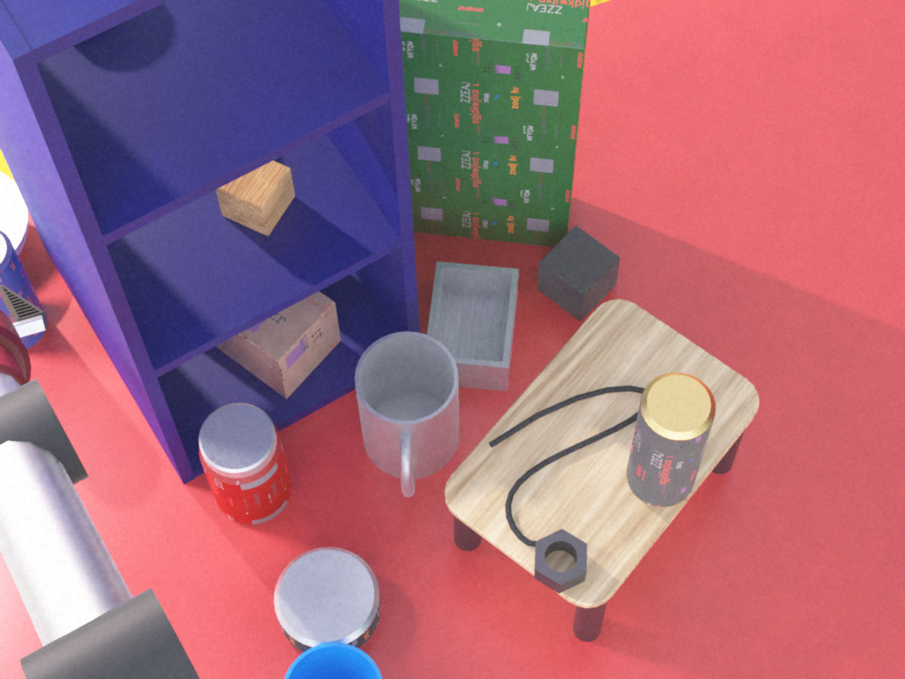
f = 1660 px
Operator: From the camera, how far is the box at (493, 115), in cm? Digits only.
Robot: 135
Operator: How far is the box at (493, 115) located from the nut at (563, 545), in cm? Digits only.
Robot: 35
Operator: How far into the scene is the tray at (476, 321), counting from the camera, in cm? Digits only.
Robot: 148
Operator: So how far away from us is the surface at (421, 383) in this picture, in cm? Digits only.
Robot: 143
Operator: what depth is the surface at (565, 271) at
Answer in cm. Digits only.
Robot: 145
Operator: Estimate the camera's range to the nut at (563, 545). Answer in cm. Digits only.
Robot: 125
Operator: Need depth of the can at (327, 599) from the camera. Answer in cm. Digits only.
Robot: 133
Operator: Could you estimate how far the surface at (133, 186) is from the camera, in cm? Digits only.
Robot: 108
